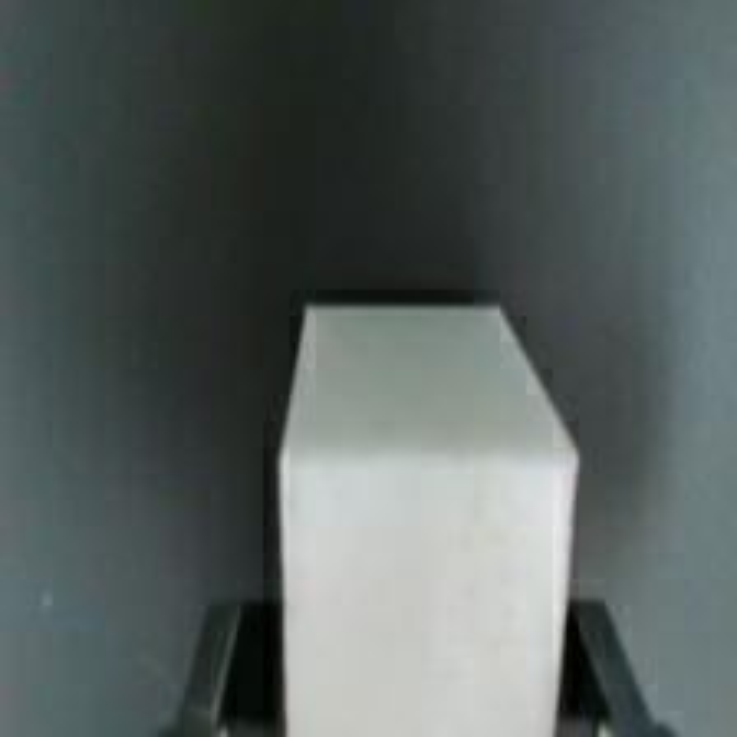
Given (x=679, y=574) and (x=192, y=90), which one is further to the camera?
(x=679, y=574)

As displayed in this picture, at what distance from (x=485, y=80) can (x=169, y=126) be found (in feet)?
0.251

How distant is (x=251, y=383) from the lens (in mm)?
136

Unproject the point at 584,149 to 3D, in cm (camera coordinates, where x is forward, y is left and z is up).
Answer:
(12.9, -5.2, 3.0)

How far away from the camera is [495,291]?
13.4cm

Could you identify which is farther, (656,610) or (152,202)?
(656,610)

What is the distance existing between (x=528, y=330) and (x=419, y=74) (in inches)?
1.82

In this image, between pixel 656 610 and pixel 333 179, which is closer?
pixel 333 179

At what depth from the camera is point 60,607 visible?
14.4 centimetres

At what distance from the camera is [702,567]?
0.483 feet

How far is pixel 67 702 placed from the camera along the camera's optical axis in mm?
149

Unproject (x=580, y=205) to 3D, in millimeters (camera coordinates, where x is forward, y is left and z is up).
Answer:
(131, -52, 22)

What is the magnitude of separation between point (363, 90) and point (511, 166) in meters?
0.038

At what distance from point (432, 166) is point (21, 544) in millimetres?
123

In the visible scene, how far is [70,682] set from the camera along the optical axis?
0.486 feet

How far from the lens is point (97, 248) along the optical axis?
12.9 centimetres

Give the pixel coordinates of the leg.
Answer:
(422, 488)

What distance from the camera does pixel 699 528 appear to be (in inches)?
5.71
